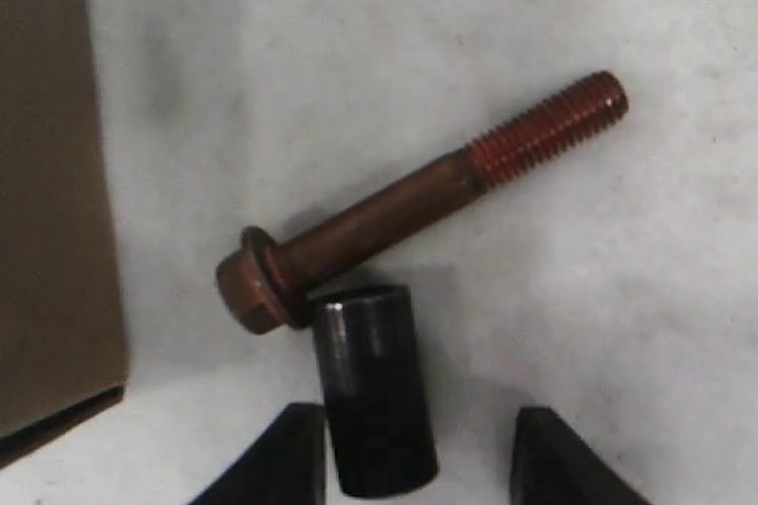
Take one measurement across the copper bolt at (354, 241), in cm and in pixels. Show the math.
Real size ≈ 7.1 cm
Edges: (224, 300), (597, 133)
Size in pixels = √((597 - 224)² + (300 - 133)²) = 409 px
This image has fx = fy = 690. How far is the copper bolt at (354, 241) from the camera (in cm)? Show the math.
Distance = focal length · real size / size in pixels = 690 · 7.1 / 409 = 12.0 cm
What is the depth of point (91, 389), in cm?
12.4
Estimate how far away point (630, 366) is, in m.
0.12
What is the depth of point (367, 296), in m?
0.12
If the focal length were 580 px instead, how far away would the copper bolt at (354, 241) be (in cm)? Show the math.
Distance = focal length · real size / size in pixels = 580 · 7.1 / 409 = 10.1 cm
